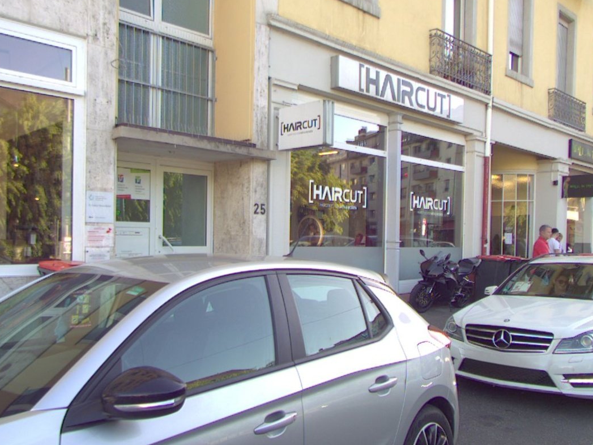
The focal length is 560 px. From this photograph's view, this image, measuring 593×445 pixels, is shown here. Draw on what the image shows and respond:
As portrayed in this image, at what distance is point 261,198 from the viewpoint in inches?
323

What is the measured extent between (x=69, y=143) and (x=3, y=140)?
2846 mm

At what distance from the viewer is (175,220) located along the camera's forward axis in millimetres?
9447

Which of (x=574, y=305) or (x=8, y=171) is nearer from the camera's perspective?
(x=574, y=305)

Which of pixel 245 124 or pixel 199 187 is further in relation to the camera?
pixel 199 187

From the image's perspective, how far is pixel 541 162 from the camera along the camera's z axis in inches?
653

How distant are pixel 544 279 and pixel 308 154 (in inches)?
378

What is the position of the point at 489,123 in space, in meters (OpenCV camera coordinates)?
(4.29, -2.13, 13.14)

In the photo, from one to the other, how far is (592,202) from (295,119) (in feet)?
47.6

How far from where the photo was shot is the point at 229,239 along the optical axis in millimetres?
8421

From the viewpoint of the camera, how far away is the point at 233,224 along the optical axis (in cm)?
837

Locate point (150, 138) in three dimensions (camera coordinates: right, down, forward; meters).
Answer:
(-1.82, -1.00, 6.85)

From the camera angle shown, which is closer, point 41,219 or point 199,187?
point 41,219

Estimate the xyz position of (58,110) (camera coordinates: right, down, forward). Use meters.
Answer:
(-3.04, -1.37, 6.98)

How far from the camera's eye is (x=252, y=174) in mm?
8147

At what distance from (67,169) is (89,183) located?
467 mm

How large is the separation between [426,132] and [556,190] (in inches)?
261

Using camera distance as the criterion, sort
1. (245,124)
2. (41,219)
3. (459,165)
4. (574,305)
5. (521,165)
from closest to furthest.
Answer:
(574,305)
(41,219)
(245,124)
(459,165)
(521,165)

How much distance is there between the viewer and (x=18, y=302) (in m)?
2.51

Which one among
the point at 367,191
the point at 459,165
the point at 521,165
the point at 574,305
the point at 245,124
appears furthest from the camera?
the point at 521,165

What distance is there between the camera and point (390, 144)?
10880 mm

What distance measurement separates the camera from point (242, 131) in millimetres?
8217

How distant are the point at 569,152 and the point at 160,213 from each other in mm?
12294
